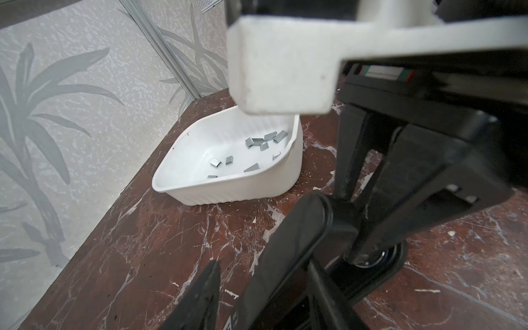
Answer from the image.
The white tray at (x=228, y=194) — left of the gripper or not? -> yes
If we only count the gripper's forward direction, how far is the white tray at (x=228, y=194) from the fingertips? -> 14.8 cm
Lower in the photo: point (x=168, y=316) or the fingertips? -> point (x=168, y=316)
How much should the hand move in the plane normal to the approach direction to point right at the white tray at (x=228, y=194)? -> left 4.4 cm, down 6.0 cm
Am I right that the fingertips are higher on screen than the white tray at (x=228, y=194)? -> no
